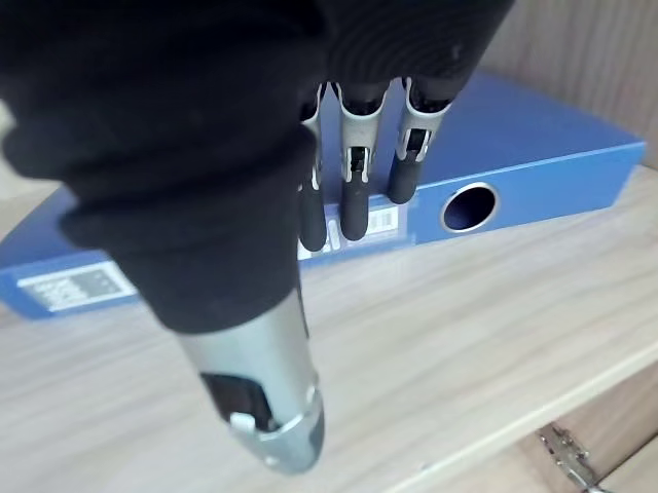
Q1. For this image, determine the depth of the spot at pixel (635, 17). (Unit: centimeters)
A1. About 16.5 centimeters

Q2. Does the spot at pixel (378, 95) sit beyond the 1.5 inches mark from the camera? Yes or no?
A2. Yes

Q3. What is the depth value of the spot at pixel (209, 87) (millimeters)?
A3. About 40 millimeters

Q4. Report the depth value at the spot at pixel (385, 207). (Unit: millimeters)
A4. About 145 millimeters

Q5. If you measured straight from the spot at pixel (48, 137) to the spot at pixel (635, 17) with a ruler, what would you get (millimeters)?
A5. About 275 millimeters

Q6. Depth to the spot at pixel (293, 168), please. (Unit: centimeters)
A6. About 5.0 centimeters

